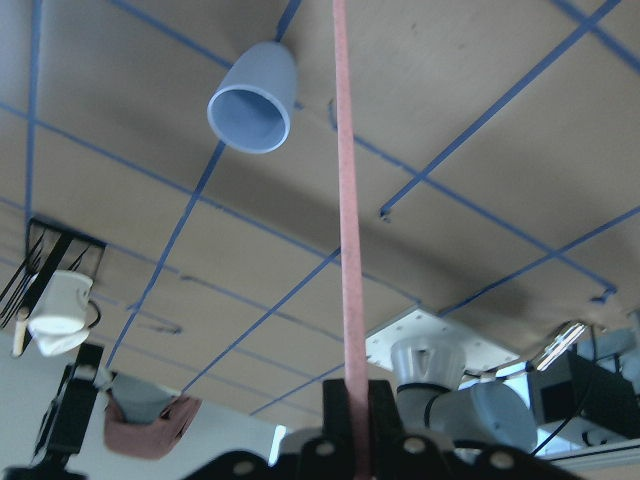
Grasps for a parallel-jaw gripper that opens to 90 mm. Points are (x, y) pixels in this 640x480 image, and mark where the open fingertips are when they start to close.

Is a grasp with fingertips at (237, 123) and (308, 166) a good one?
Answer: No

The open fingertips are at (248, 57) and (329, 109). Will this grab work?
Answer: No

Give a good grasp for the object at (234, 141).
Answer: [[212, 83], [296, 124]]

